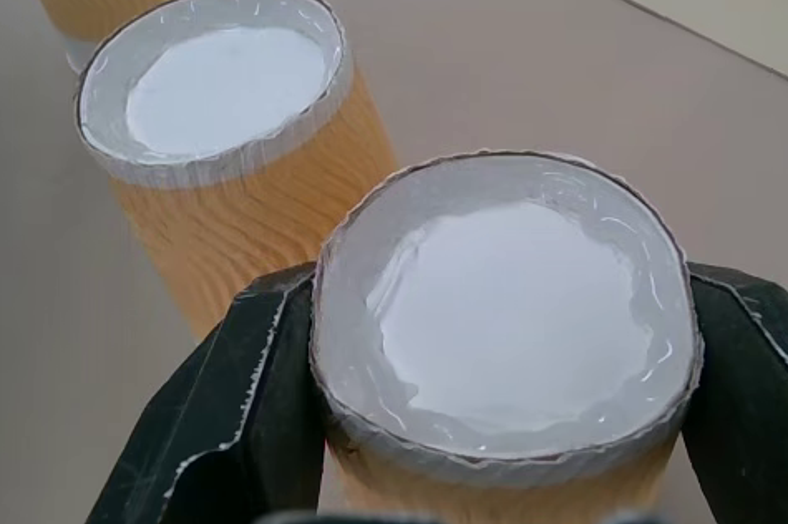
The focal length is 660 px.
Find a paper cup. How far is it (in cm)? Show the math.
Pixel: (229, 121)
Edge pixels: (122, 204), (354, 69)
Size in pixels = √((354 − 122)² + (204 − 69)²) = 268 px
True size ≈ 5.2 cm
Distance from the camera = focal length × true size / size in pixels = 660 × 5.2 / 268 = 12.8 cm
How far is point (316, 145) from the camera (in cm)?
12.0
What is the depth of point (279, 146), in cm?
11.6
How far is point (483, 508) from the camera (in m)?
0.073
